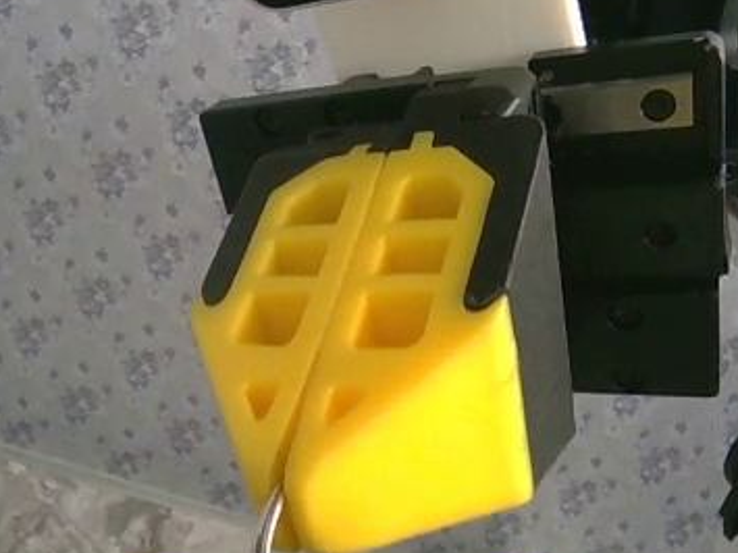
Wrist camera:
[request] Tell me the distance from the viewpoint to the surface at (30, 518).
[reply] 0.721 m
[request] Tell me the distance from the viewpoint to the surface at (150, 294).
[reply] 0.777 m
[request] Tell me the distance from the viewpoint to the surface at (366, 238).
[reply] 0.127 m
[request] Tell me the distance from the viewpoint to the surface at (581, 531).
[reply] 0.851 m
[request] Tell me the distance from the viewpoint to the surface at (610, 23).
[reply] 0.232 m
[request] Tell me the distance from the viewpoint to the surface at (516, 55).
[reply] 0.161 m
